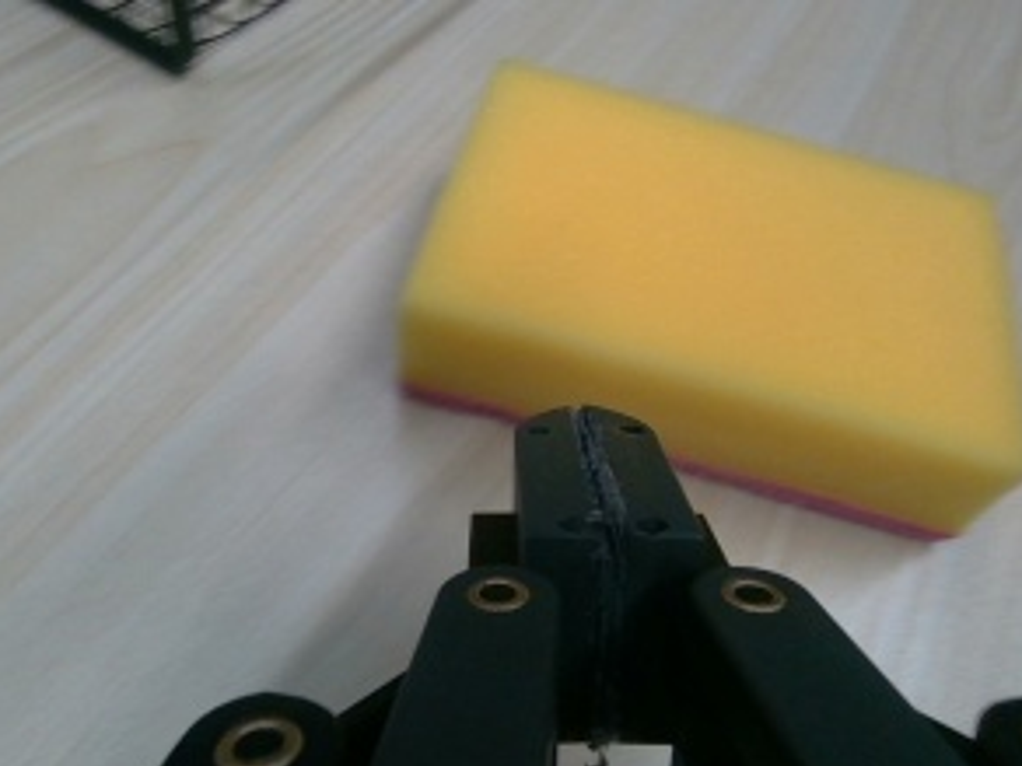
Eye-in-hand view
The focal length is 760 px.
Could you estimate how far the yellow foam sponge block at [687, 271] is from the camera? Tell me briefly.
It's 13.6 centimeters away.
Could you tell me how long the yellow foam sponge block at [687, 271] is in the real world? Tell me briefly.
My estimate is 10.7 centimeters.
